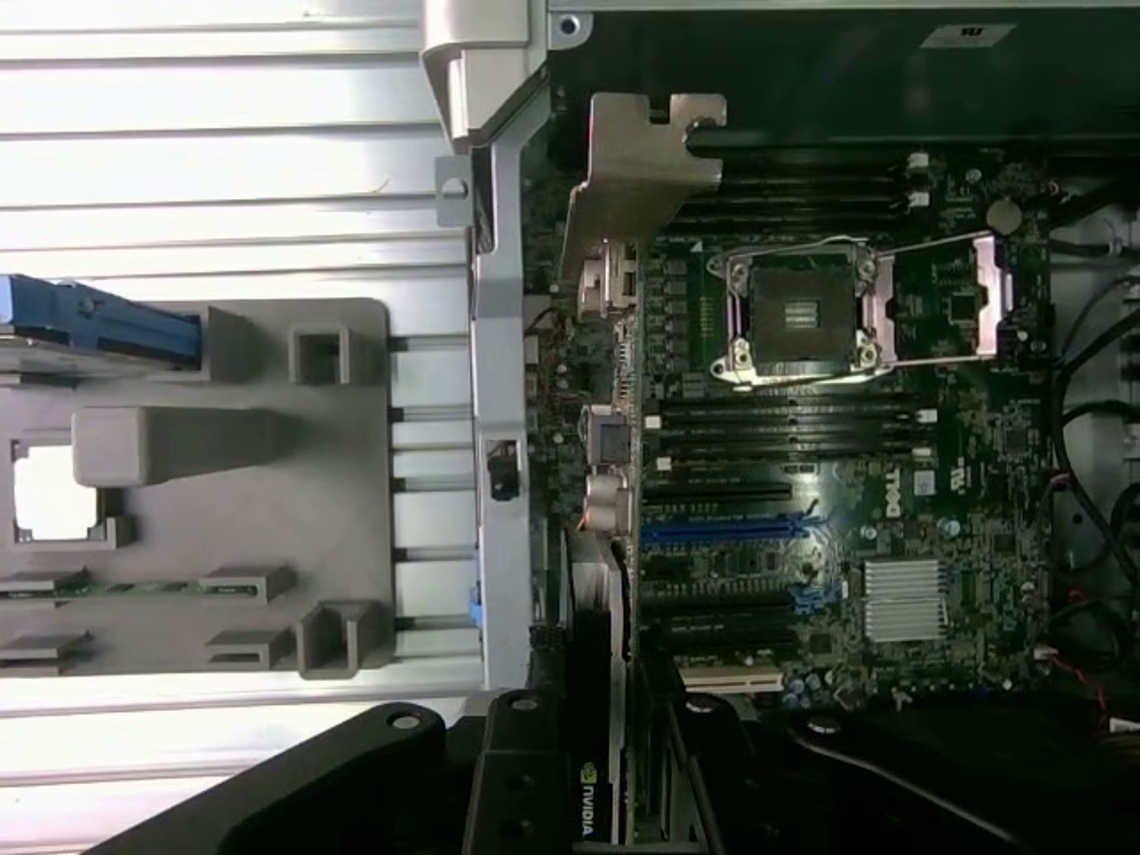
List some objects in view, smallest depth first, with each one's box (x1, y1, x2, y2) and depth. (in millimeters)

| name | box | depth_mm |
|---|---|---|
| silver heatsink | [864, 559, 946, 643] | 383 |
| green computer motherboard | [527, 150, 1051, 707] | 386 |
| gray plastic tray | [0, 299, 395, 677] | 391 |

